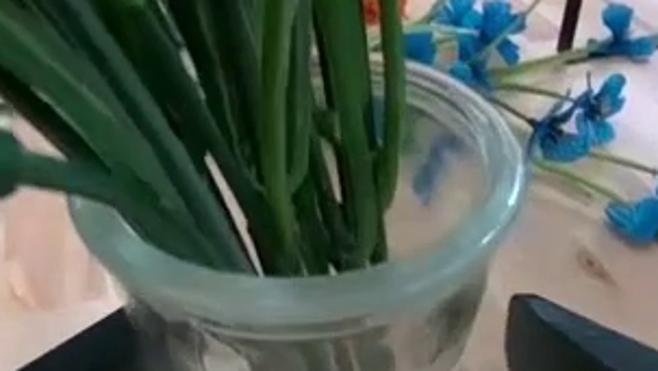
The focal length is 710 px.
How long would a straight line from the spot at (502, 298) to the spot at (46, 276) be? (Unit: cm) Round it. It comes to 16 centimetres.
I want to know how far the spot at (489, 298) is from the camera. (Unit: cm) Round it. Approximately 25 centimetres.
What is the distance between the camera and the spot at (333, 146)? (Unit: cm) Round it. The depth is 10 centimetres.
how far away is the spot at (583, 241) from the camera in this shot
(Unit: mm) The depth is 267 millimetres.
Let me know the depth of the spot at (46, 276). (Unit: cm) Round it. Somewhere near 26 centimetres.
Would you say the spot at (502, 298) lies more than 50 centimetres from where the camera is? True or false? false
